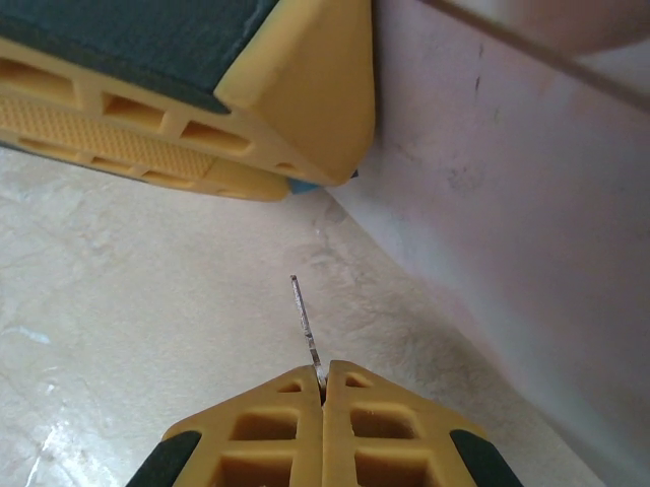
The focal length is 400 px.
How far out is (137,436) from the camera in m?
0.14

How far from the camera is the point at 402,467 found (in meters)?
0.06

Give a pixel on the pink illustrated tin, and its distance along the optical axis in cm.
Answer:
(528, 223), 6.2 cm

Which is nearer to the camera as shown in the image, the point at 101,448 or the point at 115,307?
the point at 101,448

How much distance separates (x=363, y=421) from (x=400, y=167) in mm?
53

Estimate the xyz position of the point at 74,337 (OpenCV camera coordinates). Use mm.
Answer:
(-98, 38, 158)

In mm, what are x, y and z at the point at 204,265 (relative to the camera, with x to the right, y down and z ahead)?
(-49, 10, 168)

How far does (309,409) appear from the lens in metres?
0.07

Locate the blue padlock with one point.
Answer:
[303,188]

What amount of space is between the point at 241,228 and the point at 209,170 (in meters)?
0.09

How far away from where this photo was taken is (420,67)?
6.8 centimetres

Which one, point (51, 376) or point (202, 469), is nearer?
point (202, 469)

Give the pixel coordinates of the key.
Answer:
[303, 320]

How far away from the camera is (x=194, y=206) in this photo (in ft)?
0.59

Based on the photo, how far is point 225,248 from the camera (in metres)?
0.17

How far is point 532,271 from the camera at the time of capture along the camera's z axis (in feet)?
0.21

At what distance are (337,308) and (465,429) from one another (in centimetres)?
9.6

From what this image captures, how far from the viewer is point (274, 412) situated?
0.07 m

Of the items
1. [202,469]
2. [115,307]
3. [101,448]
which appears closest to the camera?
[202,469]

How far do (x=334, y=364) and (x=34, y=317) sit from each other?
13.9 cm
